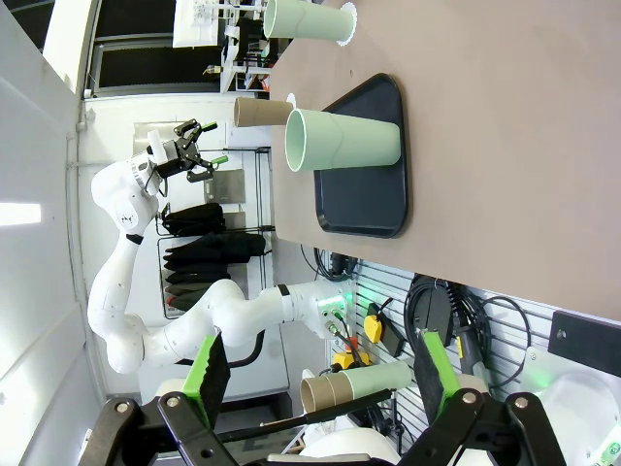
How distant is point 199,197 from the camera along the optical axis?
4.051 metres

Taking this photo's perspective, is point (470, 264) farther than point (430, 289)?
No

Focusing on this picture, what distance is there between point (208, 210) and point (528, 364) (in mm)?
3722

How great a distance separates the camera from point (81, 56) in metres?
3.200

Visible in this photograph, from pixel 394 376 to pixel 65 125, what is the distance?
3.975 m

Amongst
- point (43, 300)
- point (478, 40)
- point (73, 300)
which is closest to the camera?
point (478, 40)

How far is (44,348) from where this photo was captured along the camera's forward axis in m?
2.290

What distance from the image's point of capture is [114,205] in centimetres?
74.3

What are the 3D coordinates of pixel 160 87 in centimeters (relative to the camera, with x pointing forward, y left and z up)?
(375.3, 187.3, 190.3)

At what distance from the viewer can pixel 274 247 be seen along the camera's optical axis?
172.56 inches

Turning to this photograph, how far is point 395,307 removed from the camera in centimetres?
80.8

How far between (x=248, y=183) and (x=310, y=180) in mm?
3543

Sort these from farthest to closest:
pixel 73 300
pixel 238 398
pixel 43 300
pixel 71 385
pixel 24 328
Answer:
1. pixel 238 398
2. pixel 73 300
3. pixel 71 385
4. pixel 43 300
5. pixel 24 328

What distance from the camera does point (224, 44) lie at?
9.634ft

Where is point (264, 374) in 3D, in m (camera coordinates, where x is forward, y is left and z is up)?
(4.605, 0.670, -1.821)

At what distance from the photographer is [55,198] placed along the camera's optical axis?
9.537ft

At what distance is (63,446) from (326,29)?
3.611 metres

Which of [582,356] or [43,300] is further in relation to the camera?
[43,300]

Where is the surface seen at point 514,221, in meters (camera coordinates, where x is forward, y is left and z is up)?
(0.325, -0.211, 0.022)

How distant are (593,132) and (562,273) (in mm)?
134

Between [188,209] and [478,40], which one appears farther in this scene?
[188,209]

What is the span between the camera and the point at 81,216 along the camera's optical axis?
3.508m

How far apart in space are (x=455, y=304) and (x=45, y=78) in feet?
11.869
